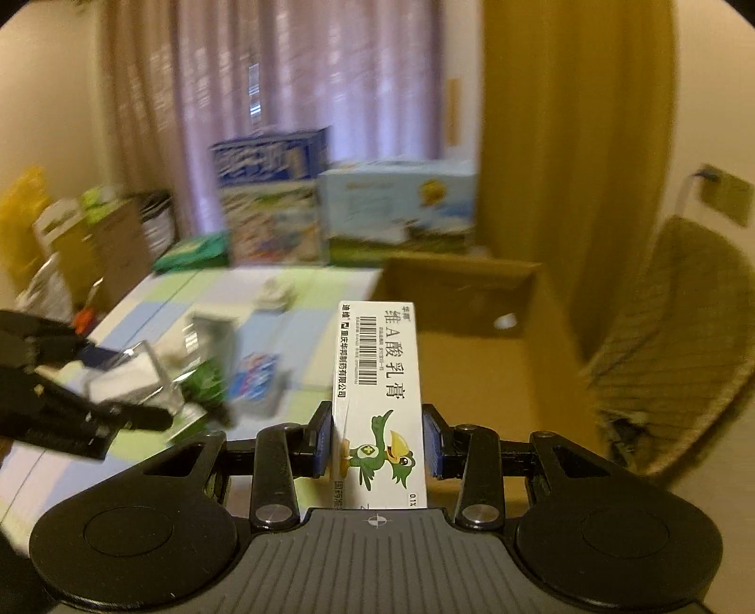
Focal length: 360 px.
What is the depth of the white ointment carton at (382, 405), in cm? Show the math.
True size ≈ 3.4 cm
Opposite edges: (332, 405), (421, 405)
Size in the image = 421 − 332 = 89 px
Depth = focal length × true size ÷ size in the image = 360 × 3.4 ÷ 89 = 13.8 cm
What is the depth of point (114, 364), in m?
0.21
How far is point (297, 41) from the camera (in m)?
1.14
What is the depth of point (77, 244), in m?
0.97
